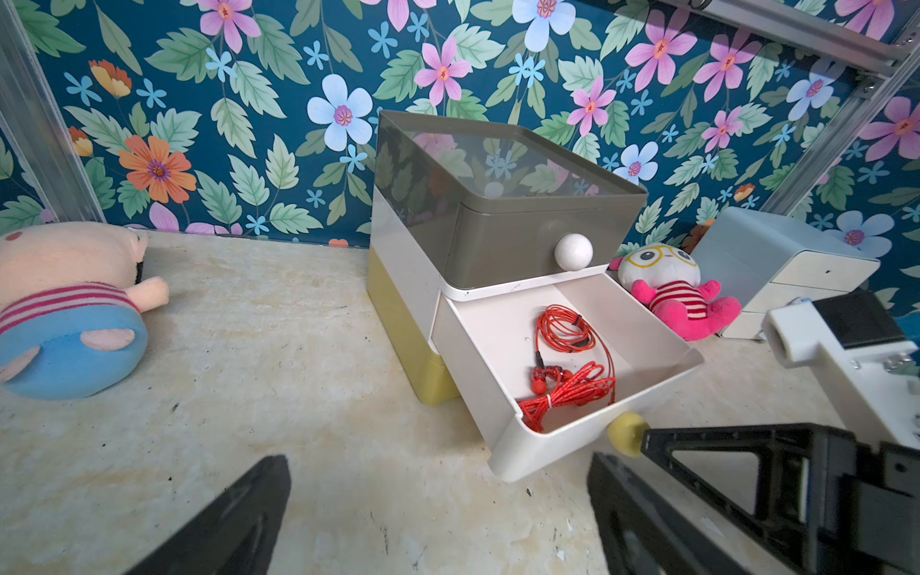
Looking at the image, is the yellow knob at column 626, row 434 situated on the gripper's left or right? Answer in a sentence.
In this image, the yellow knob at column 626, row 434 sits on the gripper's right.

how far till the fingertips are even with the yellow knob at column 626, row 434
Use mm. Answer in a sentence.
Counting only the direction the gripper points, the yellow knob at column 626, row 434 is ahead of the jaw tips by 95 millimetres.

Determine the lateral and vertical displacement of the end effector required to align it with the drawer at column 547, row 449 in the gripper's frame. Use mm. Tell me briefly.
Move 65 millimetres to the right and 89 millimetres down.

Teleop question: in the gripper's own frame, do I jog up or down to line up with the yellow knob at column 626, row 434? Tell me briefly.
Move the gripper down.

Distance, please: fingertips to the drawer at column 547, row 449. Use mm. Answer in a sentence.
The distance from the fingertips to the drawer at column 547, row 449 is 134 millimetres.

